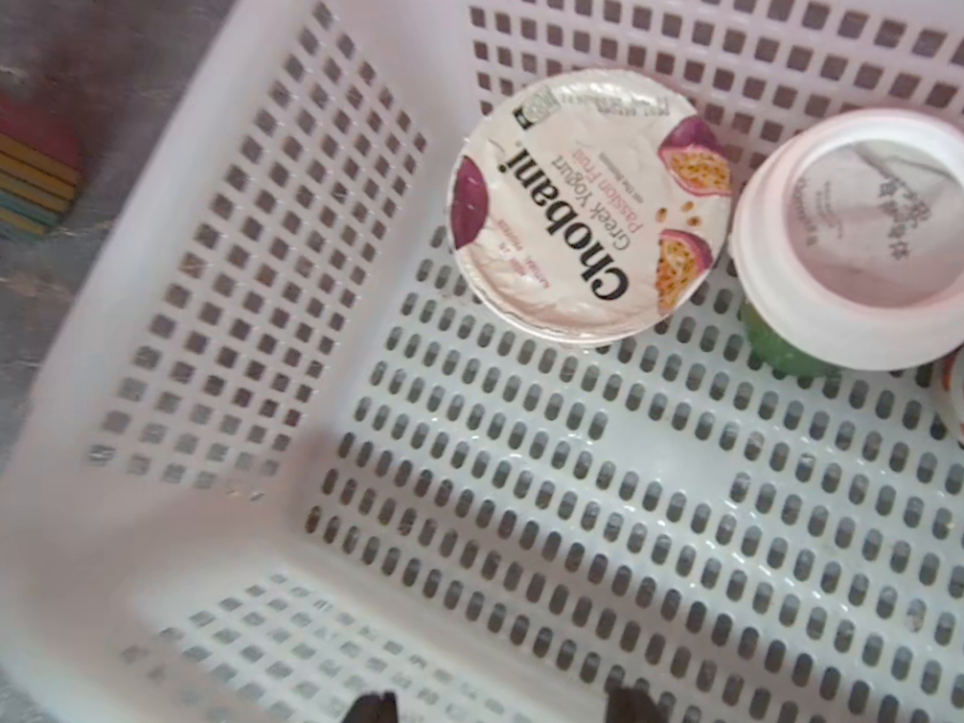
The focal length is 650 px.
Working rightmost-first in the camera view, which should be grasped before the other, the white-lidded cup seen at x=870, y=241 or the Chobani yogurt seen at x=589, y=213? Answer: The white-lidded cup
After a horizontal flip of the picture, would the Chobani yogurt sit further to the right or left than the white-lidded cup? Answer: Right
